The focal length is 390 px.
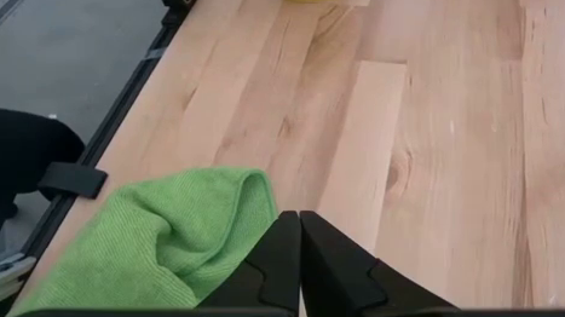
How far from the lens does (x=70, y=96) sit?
5.065 ft

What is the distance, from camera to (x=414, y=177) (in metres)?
0.30

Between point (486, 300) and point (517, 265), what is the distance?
0.03 meters

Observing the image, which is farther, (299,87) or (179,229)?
(299,87)

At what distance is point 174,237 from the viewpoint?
0.869 feet

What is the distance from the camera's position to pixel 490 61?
0.35 metres

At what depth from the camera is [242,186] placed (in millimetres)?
292

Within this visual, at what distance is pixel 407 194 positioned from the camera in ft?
0.95

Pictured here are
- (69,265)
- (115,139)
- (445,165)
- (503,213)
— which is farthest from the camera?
(115,139)

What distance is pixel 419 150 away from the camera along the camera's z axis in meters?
0.31

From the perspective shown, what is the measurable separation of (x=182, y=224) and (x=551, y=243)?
24.2 centimetres

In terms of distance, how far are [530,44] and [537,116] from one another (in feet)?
0.27

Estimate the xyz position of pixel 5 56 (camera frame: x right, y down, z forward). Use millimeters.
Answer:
(-1277, -471, 1743)

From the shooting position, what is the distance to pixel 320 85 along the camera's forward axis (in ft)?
1.17

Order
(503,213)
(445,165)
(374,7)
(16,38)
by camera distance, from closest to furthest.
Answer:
(503,213) → (445,165) → (374,7) → (16,38)

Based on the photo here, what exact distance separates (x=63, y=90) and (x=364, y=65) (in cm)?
156.5

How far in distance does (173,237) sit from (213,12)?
275mm

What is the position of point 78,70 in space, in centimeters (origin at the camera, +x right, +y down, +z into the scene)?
(-86.5, -37.1, 162.1)

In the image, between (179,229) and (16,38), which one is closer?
(179,229)

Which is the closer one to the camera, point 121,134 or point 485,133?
point 485,133

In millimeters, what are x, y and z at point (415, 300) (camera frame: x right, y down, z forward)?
(20, 22, 61)

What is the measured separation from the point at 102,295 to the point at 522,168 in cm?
29.6

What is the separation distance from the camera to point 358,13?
403 mm
